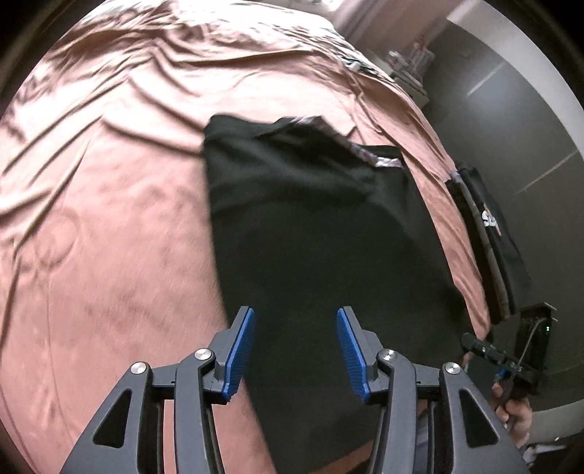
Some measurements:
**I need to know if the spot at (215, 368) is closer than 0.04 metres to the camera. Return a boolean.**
False

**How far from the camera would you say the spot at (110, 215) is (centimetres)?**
Somewhere near 14.2 centimetres.

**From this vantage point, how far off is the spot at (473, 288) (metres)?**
Estimated at 0.313 metres.

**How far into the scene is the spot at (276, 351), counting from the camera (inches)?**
Its depth is about 5.5 inches.

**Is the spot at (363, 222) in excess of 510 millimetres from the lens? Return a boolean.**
False

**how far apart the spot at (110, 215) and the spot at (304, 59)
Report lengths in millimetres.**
About 482 millimetres.

